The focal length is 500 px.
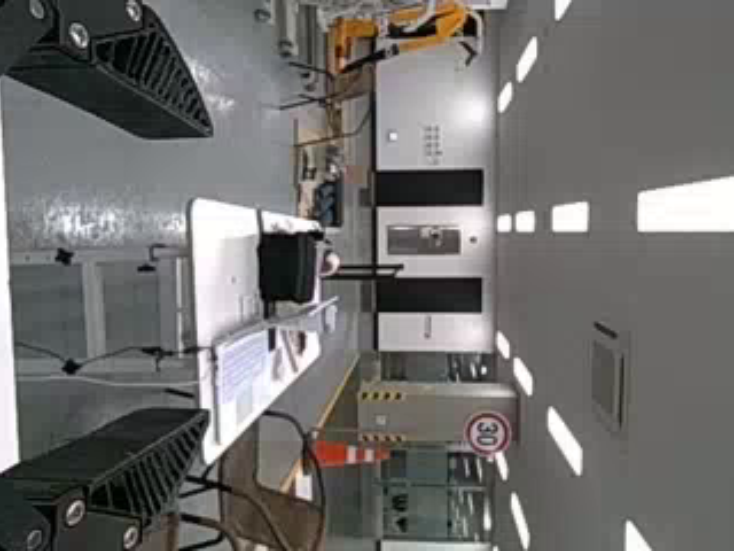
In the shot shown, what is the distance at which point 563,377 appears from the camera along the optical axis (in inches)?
214.00

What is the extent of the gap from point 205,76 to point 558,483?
213.62 inches

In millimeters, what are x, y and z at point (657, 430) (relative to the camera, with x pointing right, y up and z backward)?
(1943, -1040, -3215)

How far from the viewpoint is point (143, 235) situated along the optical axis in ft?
7.221

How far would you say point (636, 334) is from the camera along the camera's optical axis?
11.538 ft

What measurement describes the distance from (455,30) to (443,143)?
2.713 m

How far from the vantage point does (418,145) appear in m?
8.401

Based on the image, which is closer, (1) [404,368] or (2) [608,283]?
(2) [608,283]

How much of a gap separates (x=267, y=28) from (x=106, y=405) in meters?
2.996

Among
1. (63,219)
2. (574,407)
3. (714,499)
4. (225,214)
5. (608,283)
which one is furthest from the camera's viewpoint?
(574,407)

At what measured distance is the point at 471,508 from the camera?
31.046 ft

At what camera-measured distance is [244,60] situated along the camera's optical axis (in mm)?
3277

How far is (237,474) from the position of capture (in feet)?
6.541

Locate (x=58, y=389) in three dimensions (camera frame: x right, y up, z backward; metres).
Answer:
(-0.998, -0.369, -1.647)

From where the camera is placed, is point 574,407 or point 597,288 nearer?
point 597,288

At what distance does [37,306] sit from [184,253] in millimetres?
705

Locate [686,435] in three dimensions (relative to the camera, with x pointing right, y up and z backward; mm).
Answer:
(1901, -950, -2841)

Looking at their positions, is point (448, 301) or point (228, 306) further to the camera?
point (448, 301)

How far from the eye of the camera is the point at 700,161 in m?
2.655

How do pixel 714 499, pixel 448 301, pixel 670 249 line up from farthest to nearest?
pixel 448 301 > pixel 670 249 > pixel 714 499

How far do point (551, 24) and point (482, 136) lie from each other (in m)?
2.622

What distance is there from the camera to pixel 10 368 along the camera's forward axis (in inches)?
20.95

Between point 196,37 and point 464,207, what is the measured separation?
6.425 m
